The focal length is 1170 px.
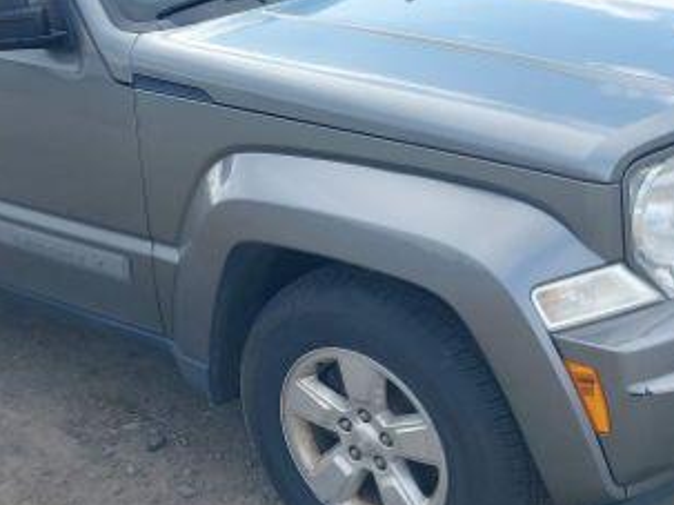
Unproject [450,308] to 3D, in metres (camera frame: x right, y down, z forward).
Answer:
(0.26, 0.13, 2.77)

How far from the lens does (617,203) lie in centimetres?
251

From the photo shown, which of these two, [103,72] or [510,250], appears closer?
[510,250]

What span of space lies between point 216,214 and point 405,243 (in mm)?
605

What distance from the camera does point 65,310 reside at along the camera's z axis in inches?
148

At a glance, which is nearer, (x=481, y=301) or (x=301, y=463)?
(x=481, y=301)

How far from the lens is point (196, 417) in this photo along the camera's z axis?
13.4 ft

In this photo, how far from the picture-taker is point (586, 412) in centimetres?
256

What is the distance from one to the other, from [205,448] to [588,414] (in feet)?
5.47

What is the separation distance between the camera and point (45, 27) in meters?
3.24

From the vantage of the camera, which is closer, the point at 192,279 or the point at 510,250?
the point at 510,250

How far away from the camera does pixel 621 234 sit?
2.54m

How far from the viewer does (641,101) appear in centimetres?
266

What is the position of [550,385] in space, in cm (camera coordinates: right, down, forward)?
(46, 29, 256)

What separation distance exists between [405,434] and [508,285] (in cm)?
57

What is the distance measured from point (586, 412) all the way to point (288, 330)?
2.67ft

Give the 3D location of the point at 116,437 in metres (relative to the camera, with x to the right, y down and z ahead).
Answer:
(-0.76, 0.63, 3.98)

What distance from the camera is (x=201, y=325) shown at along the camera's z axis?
328 centimetres

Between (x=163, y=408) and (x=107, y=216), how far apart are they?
97cm

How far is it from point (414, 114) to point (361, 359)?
2.07 feet

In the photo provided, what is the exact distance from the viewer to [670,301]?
2.63 meters
